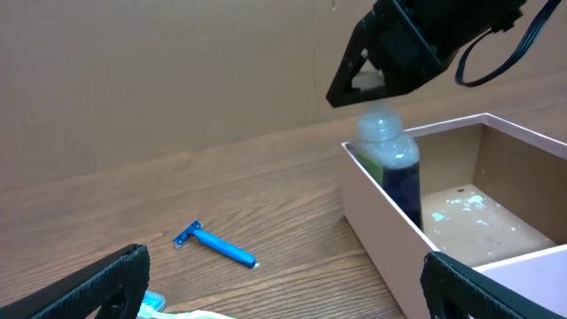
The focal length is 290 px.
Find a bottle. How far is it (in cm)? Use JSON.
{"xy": [386, 150], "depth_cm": 27.0}
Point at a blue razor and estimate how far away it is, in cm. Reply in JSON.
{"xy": [209, 240], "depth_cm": 33.9}
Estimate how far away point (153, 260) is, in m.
0.344
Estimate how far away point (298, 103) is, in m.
0.618
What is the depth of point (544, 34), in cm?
69.4
